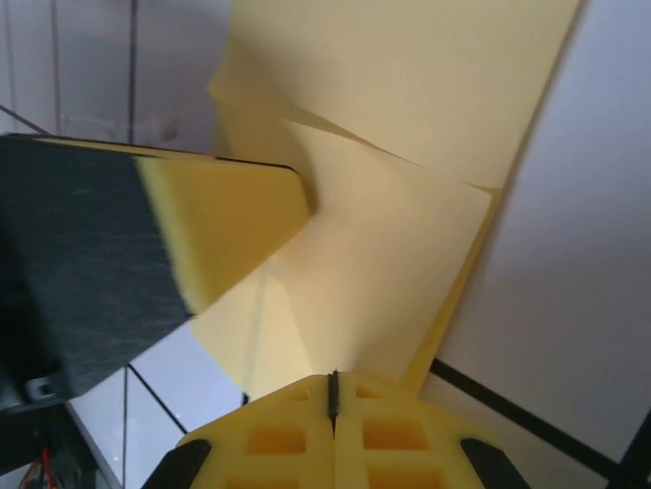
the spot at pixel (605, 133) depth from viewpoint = 2.6 inches
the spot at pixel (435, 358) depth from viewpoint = 3.7 inches
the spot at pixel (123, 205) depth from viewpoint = 3.2 inches
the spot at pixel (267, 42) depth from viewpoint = 4.5 inches
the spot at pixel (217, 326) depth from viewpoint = 6.1 inches
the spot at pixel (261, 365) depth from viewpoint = 5.4 inches
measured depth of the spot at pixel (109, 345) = 3.5 inches
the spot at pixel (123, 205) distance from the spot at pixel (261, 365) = 3.0 inches
